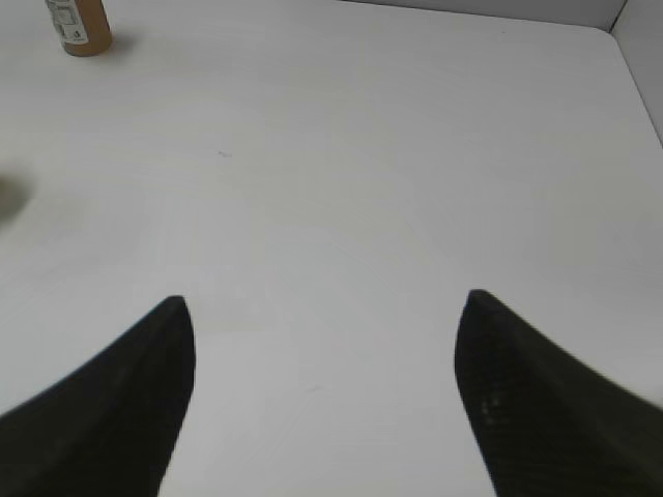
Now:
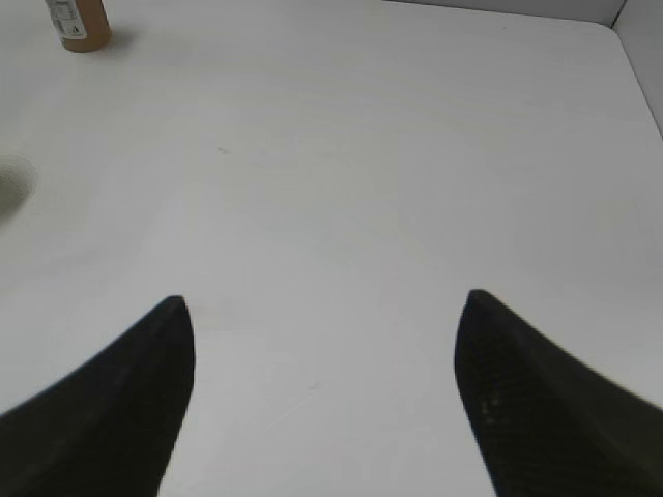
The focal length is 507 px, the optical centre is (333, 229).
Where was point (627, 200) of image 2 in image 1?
[625, 202]
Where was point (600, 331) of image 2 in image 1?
[599, 333]
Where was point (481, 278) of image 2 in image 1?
[480, 279]
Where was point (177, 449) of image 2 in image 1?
[178, 451]
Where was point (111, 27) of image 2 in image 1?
[112, 31]
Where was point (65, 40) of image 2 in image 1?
[67, 45]
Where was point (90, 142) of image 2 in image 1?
[91, 145]
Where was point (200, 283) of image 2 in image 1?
[200, 285]
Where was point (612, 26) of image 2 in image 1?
[610, 30]
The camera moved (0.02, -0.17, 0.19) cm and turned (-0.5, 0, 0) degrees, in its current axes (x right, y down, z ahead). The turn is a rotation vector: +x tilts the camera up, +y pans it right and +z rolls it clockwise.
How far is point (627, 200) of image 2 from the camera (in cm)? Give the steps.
In image 1: (625, 202)
Lens distortion: small
With the camera's turn undone = (625, 202) rotated by (0.5, 0, 0) degrees = (625, 198)
Shift in x = 625 - 627 = -2 px, too small to triangulate
Depth by eye ~ 42.3 cm
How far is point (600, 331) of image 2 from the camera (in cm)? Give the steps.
In image 1: (599, 333)
Lens distortion: small
With the camera's turn undone = (599, 333) rotated by (0.5, 0, 0) degrees = (599, 328)
Shift in y = 328 - 331 = -3 px, too small to triangulate
Depth by eye ~ 35.0 cm
